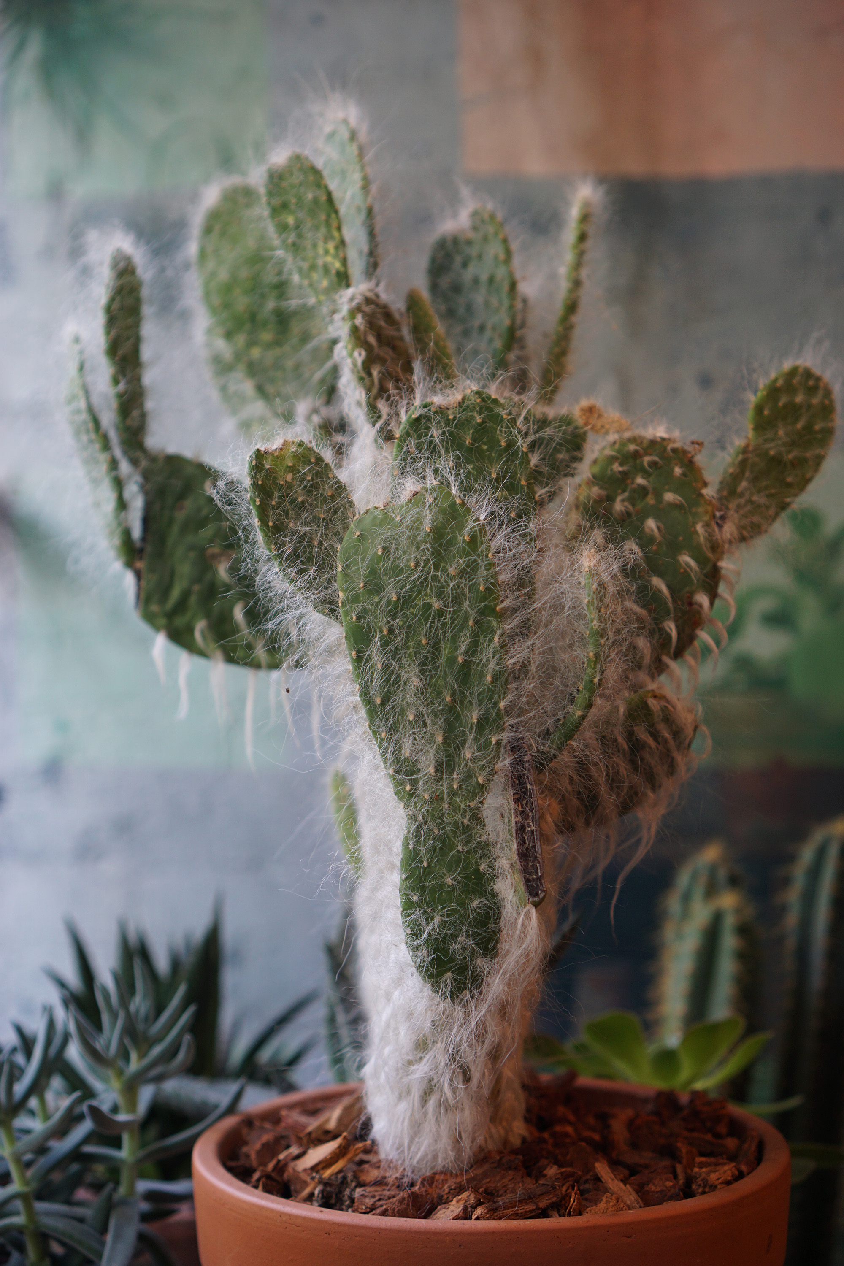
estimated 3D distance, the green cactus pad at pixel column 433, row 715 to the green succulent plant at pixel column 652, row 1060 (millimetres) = 249
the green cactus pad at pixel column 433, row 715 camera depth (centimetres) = 37.4
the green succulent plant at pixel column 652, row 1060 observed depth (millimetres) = 539
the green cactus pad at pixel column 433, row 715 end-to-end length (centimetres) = 14.9
